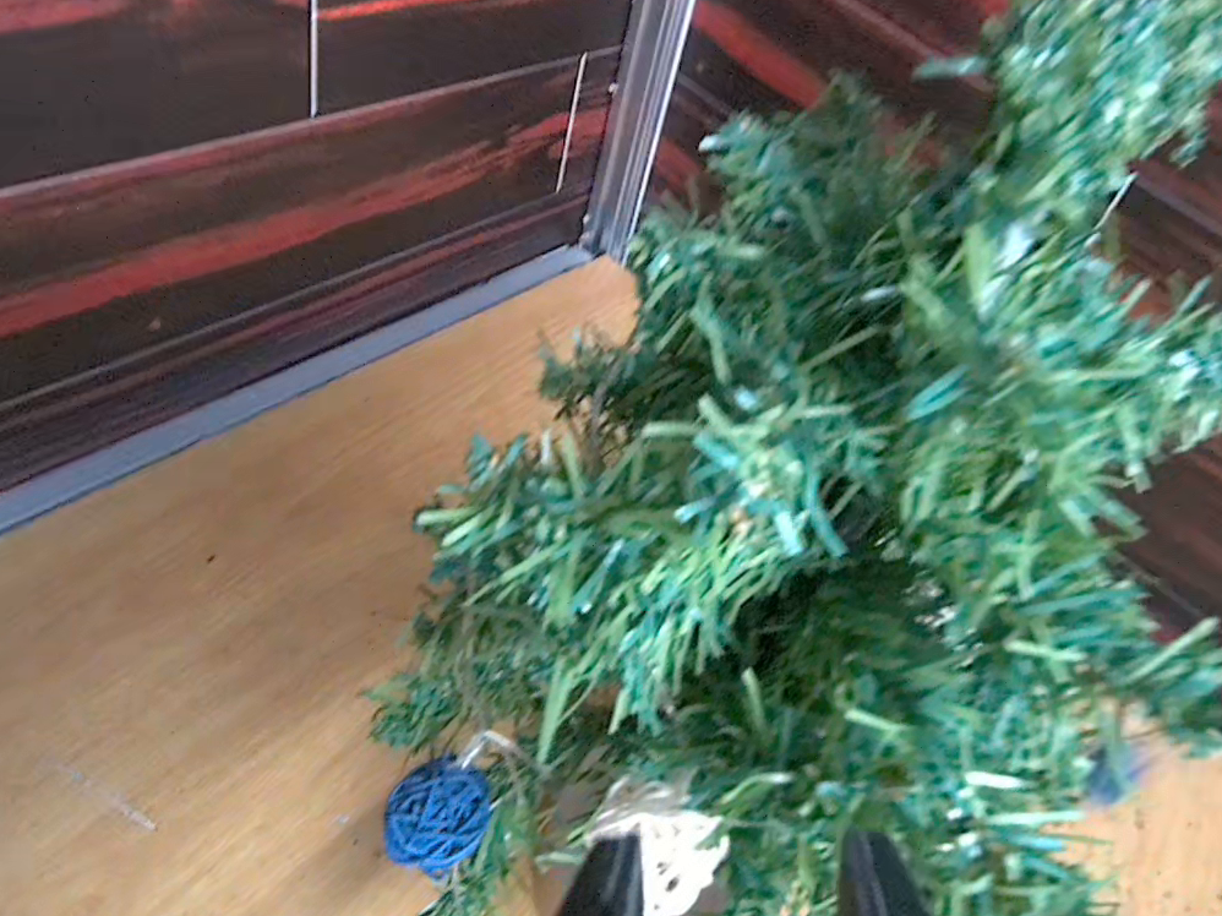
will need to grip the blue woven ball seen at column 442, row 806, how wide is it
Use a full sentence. To fit around the blue woven ball seen at column 442, row 806, the fingers should spread 0.030 metres.
